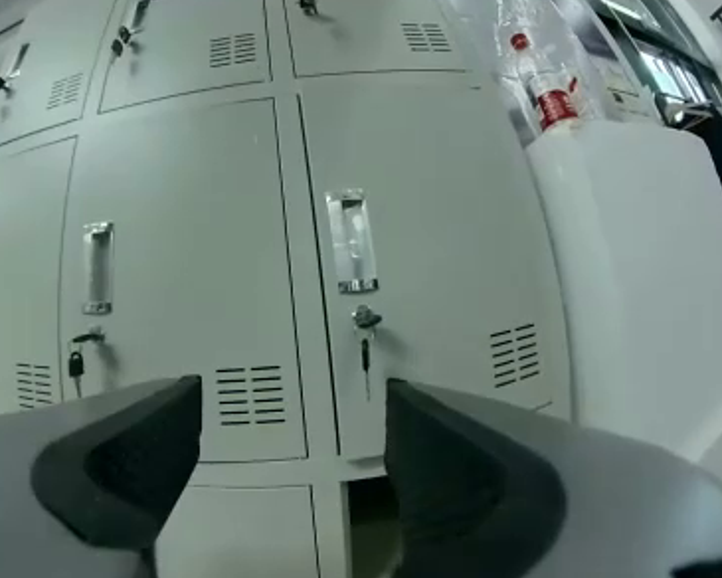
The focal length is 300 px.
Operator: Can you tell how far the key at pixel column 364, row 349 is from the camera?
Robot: Depth: 31.7 cm.
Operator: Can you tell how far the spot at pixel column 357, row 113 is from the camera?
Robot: Depth: 33.5 cm.
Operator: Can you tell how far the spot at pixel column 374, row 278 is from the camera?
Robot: Depth: 32.4 cm.
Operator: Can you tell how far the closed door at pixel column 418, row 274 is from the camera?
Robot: Depth: 33.4 cm.
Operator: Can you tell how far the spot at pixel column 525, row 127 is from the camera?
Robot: Depth: 43.2 cm.
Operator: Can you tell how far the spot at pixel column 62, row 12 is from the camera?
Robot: Depth: 24.4 cm.
